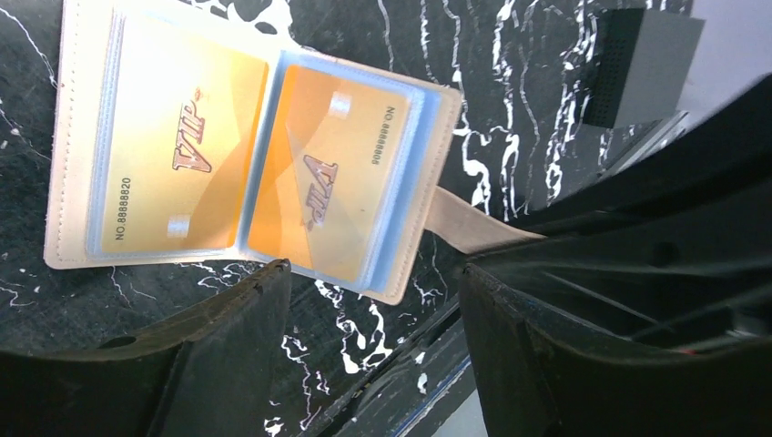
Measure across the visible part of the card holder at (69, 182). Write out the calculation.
Physical size ≈ 14.1 cm
Opposite edges: (55, 128), (441, 169)
Size in the image = sqrt((441 - 55)^2 + (169 - 128)^2) = 388 px
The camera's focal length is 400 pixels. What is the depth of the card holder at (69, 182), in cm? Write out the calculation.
Depth = focal length * physical size / size in the image = 400 * 14.1 / 388 = 14.5 cm
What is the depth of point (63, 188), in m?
0.135
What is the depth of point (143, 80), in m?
0.133
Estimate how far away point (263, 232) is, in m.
0.182
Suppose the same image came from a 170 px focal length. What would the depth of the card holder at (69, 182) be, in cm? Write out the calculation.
Depth = focal length * physical size / size in the image = 170 * 14.1 / 388 = 6.2 cm
